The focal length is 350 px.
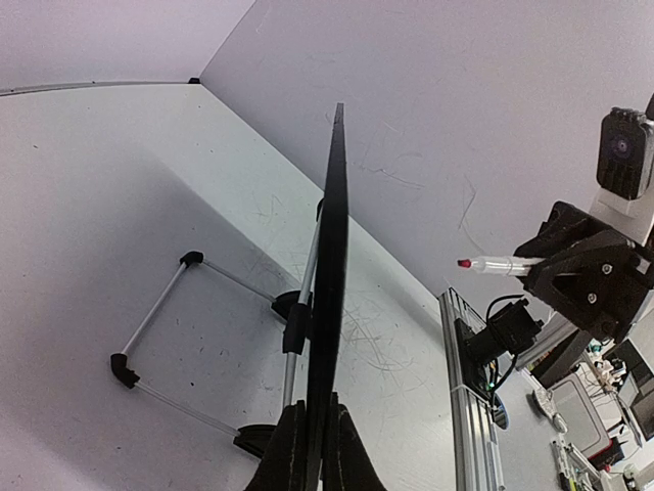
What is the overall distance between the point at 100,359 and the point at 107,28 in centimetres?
45.3

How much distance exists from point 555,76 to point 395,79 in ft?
1.085

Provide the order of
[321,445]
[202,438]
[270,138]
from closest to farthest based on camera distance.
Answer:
[321,445] < [202,438] < [270,138]

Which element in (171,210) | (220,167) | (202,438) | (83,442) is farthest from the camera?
(220,167)

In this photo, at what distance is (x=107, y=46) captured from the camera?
0.404 metres

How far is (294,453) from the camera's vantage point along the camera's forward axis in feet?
0.221

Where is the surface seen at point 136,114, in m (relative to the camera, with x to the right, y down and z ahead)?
(-0.264, -0.182, 0.436)

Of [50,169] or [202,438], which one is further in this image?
[50,169]

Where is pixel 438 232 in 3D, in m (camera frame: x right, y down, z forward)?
(0.251, -0.014, 0.694)

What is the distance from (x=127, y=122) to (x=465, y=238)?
0.652 meters

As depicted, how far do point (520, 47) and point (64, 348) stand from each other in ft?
2.626

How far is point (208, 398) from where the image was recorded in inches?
9.44

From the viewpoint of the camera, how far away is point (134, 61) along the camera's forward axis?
486 millimetres

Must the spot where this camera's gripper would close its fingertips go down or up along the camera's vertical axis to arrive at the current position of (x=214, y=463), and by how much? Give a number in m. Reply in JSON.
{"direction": "down", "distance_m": 0.106}

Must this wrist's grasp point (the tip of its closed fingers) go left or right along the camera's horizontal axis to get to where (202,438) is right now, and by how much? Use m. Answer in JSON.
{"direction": "left", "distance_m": 0.083}

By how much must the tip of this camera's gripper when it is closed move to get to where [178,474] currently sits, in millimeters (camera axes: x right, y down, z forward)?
(-92, 103, 87)

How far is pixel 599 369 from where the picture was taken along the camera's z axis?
2.093 m

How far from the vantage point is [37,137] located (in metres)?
0.278

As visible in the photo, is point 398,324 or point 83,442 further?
point 398,324

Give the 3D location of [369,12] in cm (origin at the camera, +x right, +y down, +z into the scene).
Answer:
(10.2, -44.9, 58.6)

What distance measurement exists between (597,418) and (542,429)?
899 millimetres

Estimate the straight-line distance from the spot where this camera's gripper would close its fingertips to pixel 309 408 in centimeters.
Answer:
1.7

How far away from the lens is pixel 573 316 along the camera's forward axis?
0.579 feet

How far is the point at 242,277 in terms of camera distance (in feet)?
1.202

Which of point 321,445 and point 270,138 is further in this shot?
point 270,138

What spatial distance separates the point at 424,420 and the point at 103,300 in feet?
1.281

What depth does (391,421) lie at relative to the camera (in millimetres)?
353
